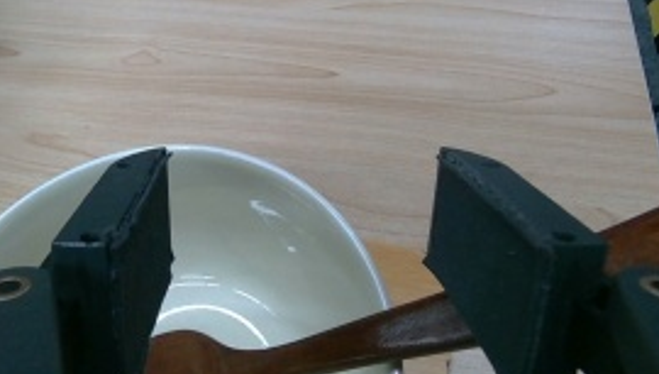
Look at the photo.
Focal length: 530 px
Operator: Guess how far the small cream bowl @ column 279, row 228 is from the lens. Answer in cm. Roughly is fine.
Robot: Maybe 16 centimeters.
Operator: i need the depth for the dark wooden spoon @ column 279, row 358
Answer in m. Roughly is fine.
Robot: 0.13 meters from the camera.
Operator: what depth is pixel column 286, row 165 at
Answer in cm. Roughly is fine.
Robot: 23 centimeters or so.
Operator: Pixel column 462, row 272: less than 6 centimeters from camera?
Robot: nope
